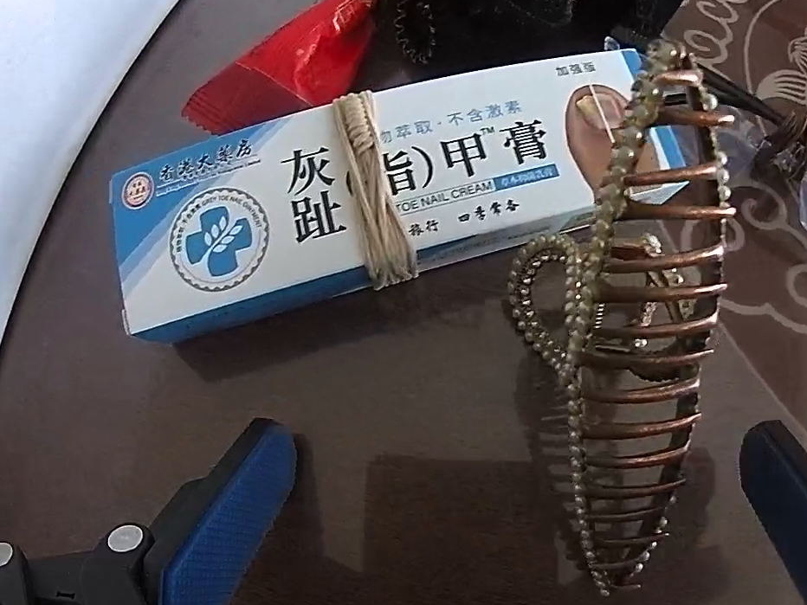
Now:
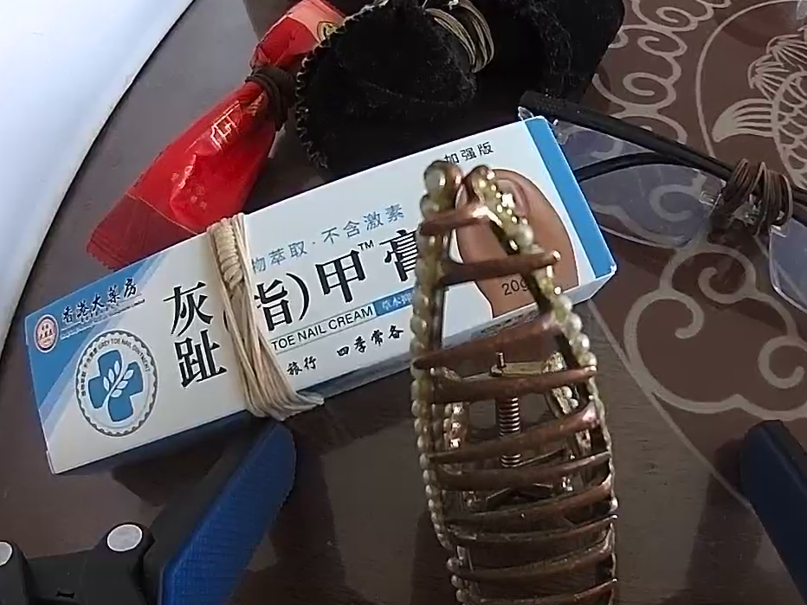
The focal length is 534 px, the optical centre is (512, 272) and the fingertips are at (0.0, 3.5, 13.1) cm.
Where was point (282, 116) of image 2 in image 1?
[385, 13]
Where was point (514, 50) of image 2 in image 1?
out of view
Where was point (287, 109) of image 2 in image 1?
[391, 7]
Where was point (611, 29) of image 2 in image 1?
out of view
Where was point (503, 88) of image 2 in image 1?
[590, 22]
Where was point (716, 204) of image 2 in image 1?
[761, 147]
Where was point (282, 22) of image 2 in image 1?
out of view
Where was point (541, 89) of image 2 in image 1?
[628, 27]
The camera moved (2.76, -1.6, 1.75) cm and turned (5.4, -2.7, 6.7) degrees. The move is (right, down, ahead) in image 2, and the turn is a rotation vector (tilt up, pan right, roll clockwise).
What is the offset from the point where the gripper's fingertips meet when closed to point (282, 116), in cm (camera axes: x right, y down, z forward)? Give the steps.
Match in image 1: (385, 13)
Lens distortion: significant, but it mostly cancels in the depth
Corrected for the turn = (385, 13) rotated by (-5.4, 2.7, -6.7) degrees = (391, 89)
Disparity in x = 391 - 282 = 109 px
Pixels from centre = 391 - 512 = -121 px
Depth = (focal length * move right - pixels from centre * move ahead) / disparity = (534 * 2.76 - (-121) * 1.75) / 109 = (1473.84 - (-211.75)) / 109 = 1685.59 / 109 = 15.5 cm
Right of the camera ~ -7.3 cm
Down from the camera ~ -5.0 cm
From the fingertips = (right, down, depth) - fingertips = (-7.3, -5.0, 15.5) - (0.0, 3.5, 13.1) = (-7.3, -8.5, 2.4) cm
If I closed now, would that point be between the fingertips? no
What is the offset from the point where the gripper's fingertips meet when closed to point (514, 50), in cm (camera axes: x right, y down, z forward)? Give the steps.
Match in image 1: out of view, so can't triangulate
Estimated depth ~ 14.7 cm
Right of the camera ~ 0.1 cm
Down from the camera ~ -6.5 cm
From the fingertips = (right, down, depth) - fingertips = (0.1, -6.5, 14.7) - (0.0, 3.5, 13.1) = (0.1, -10.0, 1.6) cm
If I closed now, would that point be between the fingertips? no
